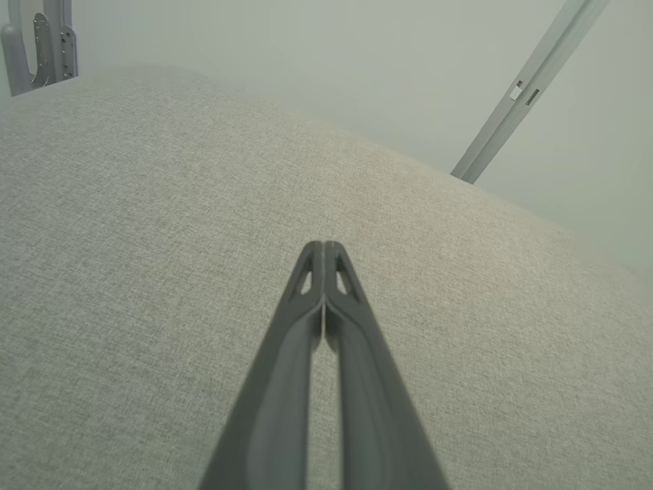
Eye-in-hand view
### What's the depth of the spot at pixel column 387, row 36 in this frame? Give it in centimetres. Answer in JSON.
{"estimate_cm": 65.3}

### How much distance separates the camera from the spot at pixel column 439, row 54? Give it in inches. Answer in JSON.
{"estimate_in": 26.1}

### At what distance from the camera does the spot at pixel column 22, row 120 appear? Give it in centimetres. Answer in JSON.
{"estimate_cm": 24.7}

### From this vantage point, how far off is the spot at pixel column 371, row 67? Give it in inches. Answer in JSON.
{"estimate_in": 27.2}

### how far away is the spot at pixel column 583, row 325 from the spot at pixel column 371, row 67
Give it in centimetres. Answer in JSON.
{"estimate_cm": 60.8}

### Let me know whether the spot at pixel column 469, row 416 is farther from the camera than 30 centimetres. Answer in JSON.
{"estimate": false}

